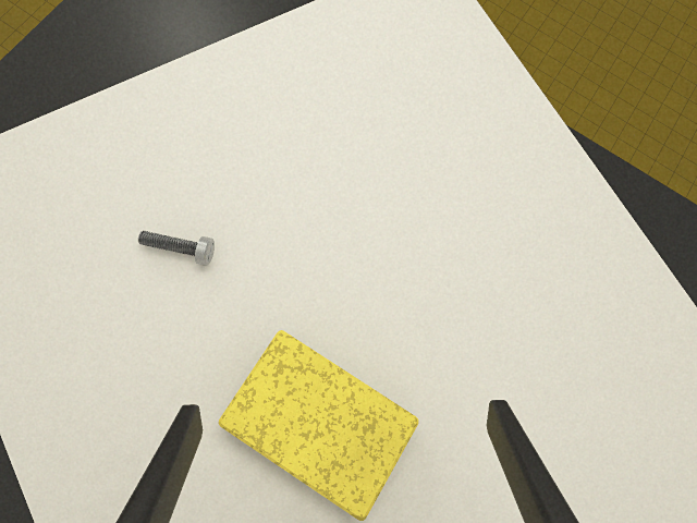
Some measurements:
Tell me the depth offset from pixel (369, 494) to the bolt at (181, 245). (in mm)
~44 mm.
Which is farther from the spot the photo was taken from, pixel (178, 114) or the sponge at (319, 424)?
Pixel (178, 114).
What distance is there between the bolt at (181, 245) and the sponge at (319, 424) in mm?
~146 mm.
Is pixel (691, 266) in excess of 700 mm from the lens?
No.
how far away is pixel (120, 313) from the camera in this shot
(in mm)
~311 mm.
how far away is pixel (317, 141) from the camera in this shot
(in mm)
~349 mm.
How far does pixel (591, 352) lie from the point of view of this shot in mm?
~323 mm.
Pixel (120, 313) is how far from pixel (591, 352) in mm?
~321 mm.
